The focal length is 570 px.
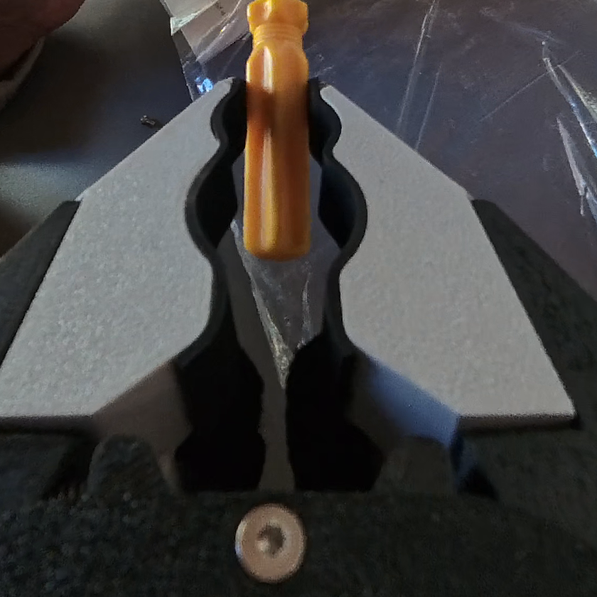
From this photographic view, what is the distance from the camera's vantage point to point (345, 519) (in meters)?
0.058

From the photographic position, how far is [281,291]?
0.218 m

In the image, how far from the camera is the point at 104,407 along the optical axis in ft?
0.227

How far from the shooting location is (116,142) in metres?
0.265

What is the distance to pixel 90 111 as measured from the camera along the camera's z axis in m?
0.275

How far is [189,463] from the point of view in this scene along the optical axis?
21.8 centimetres

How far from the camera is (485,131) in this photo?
7.88 inches

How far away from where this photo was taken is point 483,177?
0.649 ft

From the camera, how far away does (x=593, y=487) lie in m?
0.065
